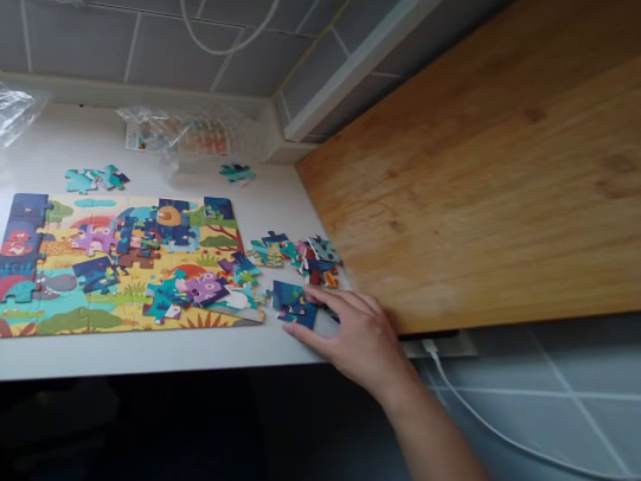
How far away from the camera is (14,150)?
403mm

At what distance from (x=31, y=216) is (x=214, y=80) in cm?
41.6

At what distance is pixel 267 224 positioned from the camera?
57.4cm

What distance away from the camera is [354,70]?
48.6 centimetres

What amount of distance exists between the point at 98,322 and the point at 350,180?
0.416 m

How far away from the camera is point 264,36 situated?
1.642ft

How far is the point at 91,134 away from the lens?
0.481 metres

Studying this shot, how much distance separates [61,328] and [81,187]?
0.803ft

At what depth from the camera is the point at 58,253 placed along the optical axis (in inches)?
15.05

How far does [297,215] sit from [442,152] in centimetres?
22.3

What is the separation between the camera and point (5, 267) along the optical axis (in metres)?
0.341

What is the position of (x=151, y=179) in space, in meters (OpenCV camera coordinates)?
(-0.235, -0.115, 0.499)

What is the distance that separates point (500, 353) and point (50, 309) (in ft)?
1.633

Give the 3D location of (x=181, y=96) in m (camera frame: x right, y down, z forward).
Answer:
(-0.211, -0.316, 0.551)

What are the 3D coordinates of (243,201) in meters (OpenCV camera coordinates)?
(-0.110, -0.077, 0.573)

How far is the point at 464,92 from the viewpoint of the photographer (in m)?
0.466

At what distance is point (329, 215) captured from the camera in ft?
2.019

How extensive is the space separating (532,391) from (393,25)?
0.520 m
